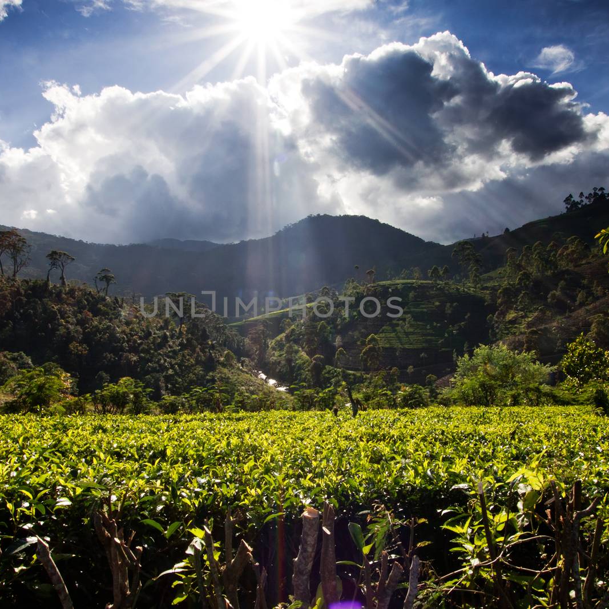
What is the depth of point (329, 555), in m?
1.134
